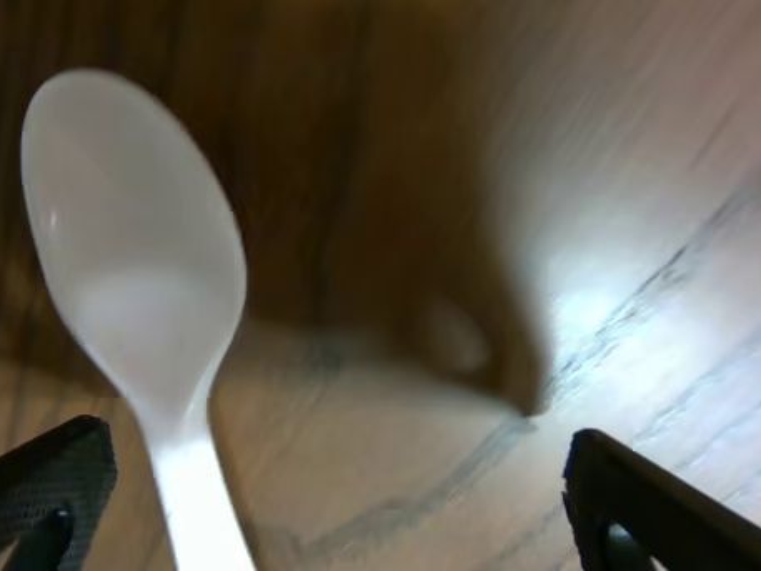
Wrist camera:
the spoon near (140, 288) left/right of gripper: left
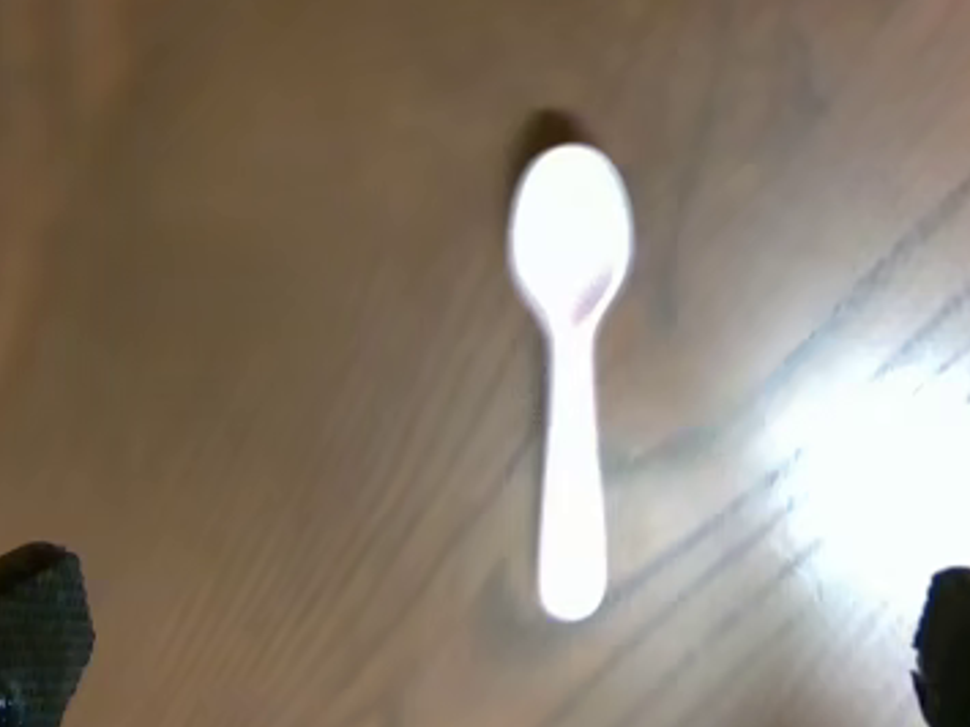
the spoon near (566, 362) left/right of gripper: right
